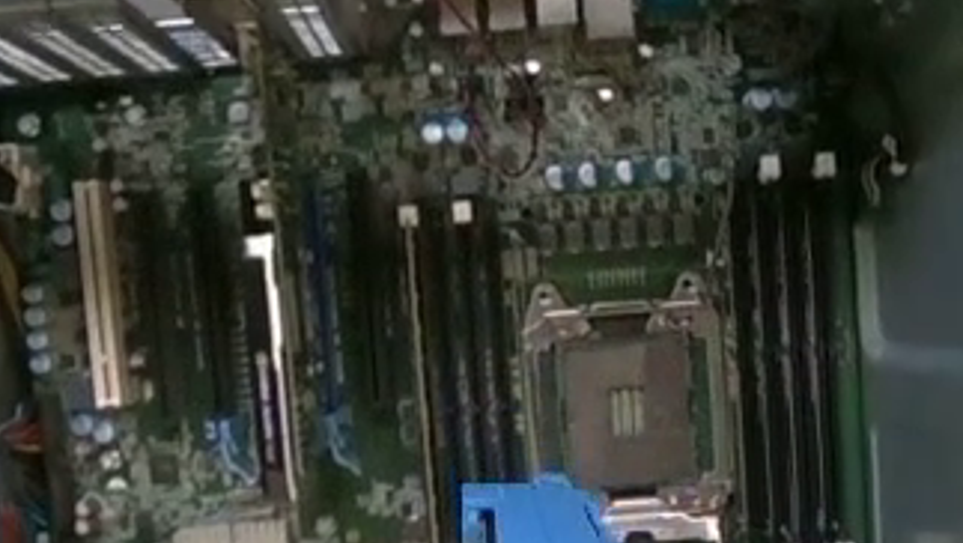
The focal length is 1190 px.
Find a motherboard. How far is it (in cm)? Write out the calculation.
Location: (341, 290)
Endpoints: (54, 467), (853, 347)
Span in pixels = sqrt((853 - 54)**2 + (467 - 347)**2) = 808 px
Real span ~ 31.7 cm
Depth = focal length * real span / span in pixels = 1190 * 31.7 / 808 = 46.7 cm
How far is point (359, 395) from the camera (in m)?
0.464
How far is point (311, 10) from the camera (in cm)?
37.6
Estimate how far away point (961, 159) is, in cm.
34.9
